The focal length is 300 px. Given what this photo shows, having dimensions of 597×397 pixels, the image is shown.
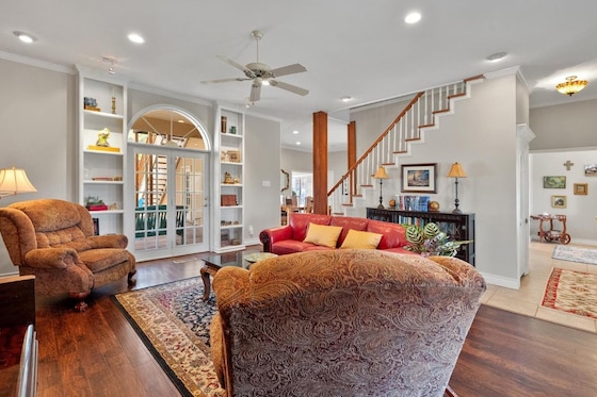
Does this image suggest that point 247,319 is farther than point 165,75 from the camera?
No

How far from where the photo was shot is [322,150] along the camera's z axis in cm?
612

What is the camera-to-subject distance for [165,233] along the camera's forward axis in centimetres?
535

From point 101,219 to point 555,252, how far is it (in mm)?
8415

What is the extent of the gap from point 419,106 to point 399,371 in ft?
15.9

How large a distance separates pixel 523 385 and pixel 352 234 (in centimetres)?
216

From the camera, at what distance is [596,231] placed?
7171mm

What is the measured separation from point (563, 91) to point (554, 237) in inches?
176

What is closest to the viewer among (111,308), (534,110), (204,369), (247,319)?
(247,319)

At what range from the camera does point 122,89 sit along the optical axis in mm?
4632

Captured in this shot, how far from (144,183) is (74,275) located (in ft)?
7.61

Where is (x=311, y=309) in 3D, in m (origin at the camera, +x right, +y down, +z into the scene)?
(0.04, 0.33, 0.92)

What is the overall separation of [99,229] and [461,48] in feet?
18.1

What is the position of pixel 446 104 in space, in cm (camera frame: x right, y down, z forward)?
(239, -153, 487)

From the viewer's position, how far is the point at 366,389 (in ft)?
3.64

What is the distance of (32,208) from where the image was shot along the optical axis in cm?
333

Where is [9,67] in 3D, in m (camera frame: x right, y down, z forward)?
(-3.70, -1.68, 3.73)

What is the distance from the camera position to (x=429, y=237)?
7.62 ft

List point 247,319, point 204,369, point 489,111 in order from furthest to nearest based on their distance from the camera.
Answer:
1. point 489,111
2. point 204,369
3. point 247,319

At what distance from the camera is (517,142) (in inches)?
159

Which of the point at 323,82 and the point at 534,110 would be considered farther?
the point at 534,110

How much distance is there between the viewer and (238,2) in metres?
2.60

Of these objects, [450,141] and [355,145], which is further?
[355,145]
